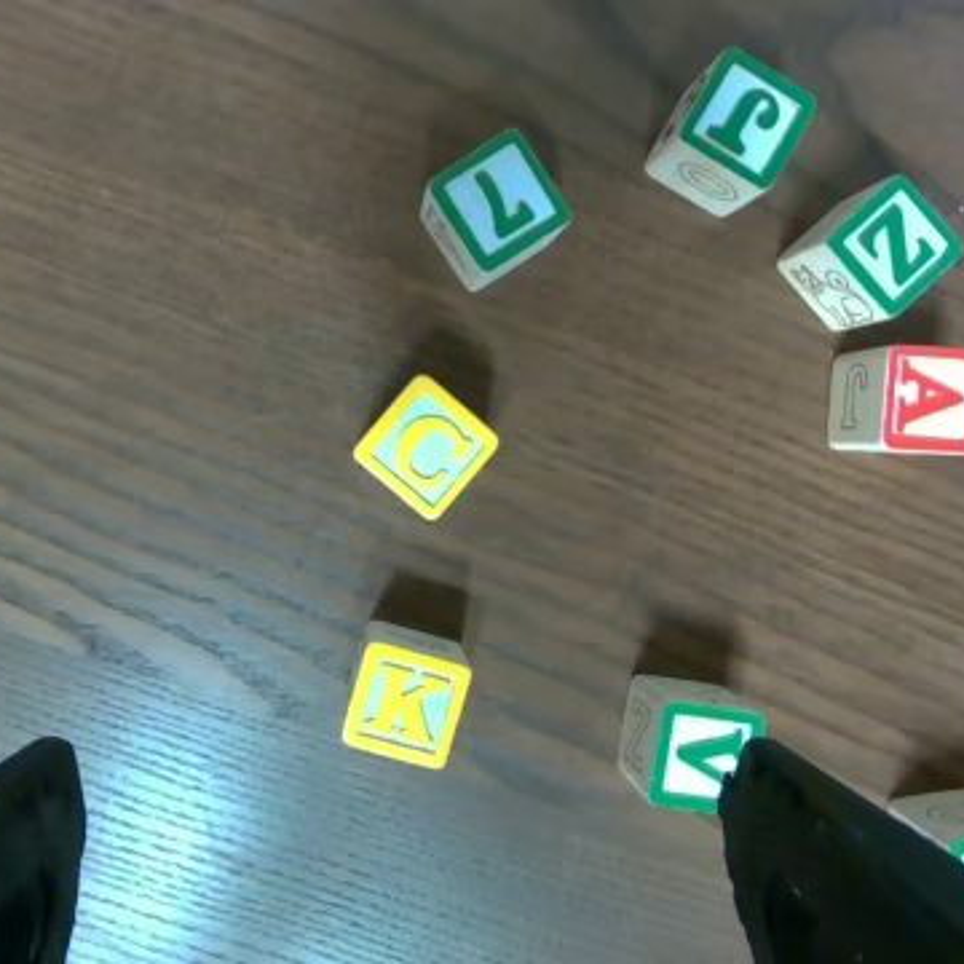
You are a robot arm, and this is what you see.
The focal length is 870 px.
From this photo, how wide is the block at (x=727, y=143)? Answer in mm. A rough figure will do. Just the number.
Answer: 34
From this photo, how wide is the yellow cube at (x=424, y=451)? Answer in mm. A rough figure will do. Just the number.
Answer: 29
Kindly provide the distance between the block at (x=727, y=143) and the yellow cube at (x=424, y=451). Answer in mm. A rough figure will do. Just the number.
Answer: 120
